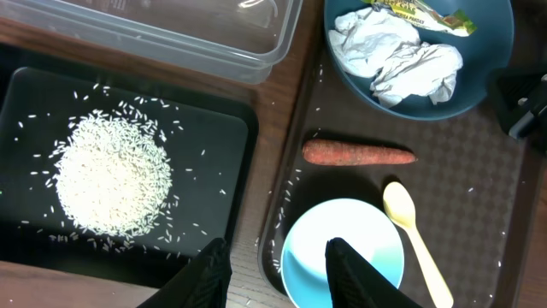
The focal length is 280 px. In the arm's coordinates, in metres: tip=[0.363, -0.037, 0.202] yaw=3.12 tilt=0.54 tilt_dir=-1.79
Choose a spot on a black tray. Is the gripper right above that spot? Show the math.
Black tray: at (43, 78)
Where the gripper would land: (251, 198)
Offset right in the image ≈ -0.218 m
Offset up in the image ≈ 0.122 m
Image right, in the arm's axes = (cos(yaw), sin(yaw)) = (cos(3.12), sin(3.12)) = (-1.000, 0.022)
Image up, in the arm's axes = (-sin(yaw), cos(yaw)) = (-0.022, -1.000)
Move = offset right × image right + offset up × image up = -0.218 × (-1.000, 0.022) + 0.122 × (-0.022, -1.000) = (0.215, -0.127) m
New position = tip + move = (0.363, -0.037) + (0.215, -0.127) = (0.578, -0.164) m
Distance to move = √(0.215² + (-0.127)²) = 0.250 m
Lined up (within 0.02 m)? 0.250 ≥ 0.02, so no
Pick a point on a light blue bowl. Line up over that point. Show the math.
Light blue bowl: at (344, 218)
Where the gripper would land: (251, 198)
Offset right in the image ≈ 0.097 m
Offset up in the image ≈ -0.019 m
Image right, in the arm's axes = (cos(yaw), sin(yaw)) = (cos(3.12), sin(3.12)) = (-1.000, 0.022)
Image up, in the arm's axes = (-sin(yaw), cos(yaw)) = (-0.022, -1.000)
Move = offset right × image right + offset up × image up = 0.097 × (-1.000, 0.022) + (-0.019) × (-0.022, -1.000) = (-0.097, 0.021) m
New position = tip + move = (0.363, -0.037) + (-0.097, 0.021) = (0.266, -0.016) m
Distance to move = √((-0.097)² + 0.021²) = 0.099 m
Lined up to begin with (within 0.02 m)? 0.099 ≥ 0.02, so no
